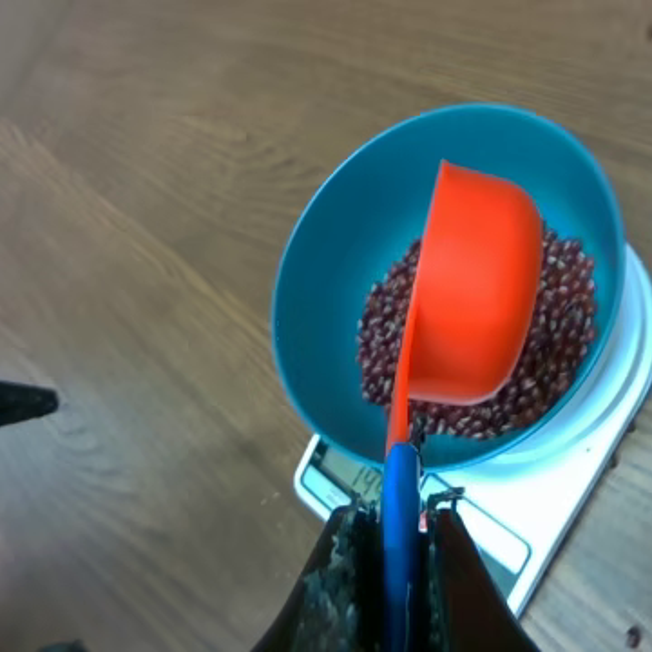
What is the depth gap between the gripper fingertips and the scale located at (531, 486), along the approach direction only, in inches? Roughly 6.2 in
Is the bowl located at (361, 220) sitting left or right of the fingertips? Left
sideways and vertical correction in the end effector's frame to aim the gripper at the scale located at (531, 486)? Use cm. Right by 5.6 cm, down by 12.0 cm
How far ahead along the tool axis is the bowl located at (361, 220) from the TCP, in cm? Roughly 23.8 cm
